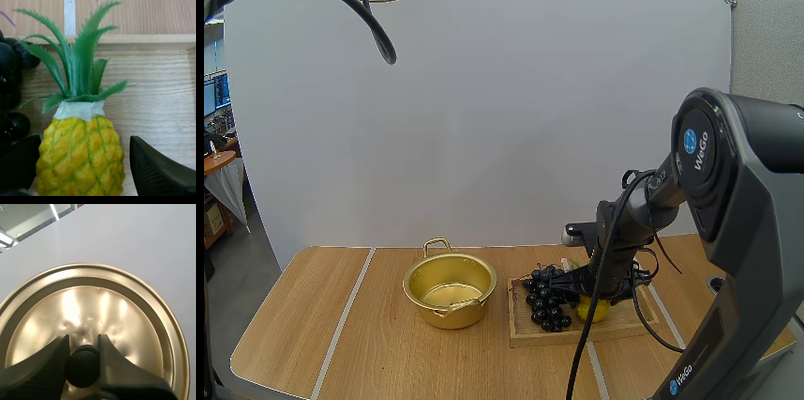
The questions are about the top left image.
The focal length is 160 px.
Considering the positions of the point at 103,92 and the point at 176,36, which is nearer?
the point at 103,92

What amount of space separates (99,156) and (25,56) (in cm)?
8.4

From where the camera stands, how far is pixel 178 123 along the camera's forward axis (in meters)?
0.14

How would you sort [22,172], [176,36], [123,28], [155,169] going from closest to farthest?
[155,169]
[22,172]
[176,36]
[123,28]

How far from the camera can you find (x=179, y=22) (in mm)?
167

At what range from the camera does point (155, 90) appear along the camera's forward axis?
5.78 inches

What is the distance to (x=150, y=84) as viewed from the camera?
0.15m

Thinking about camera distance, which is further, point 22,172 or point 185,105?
point 185,105

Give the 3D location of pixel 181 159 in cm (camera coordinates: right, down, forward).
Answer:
(7.5, 5.5, 13.7)

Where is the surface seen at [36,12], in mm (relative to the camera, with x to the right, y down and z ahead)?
(-65, -91, 170)

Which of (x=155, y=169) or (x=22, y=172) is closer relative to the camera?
(x=155, y=169)

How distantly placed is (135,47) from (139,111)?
0.06 m

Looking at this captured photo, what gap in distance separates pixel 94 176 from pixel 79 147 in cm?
1.8

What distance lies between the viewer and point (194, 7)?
16.9 cm

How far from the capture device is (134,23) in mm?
167

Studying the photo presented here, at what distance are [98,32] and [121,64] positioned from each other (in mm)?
64

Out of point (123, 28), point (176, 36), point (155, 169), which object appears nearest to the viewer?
point (155, 169)

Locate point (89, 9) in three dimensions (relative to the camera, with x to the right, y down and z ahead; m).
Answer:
(-0.008, -0.095, 0.170)

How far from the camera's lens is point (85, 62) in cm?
9.4

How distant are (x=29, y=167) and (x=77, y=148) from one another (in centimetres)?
3.7

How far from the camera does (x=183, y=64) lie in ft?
0.49

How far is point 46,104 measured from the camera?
9.5cm

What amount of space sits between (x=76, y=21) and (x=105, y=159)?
5.59 inches
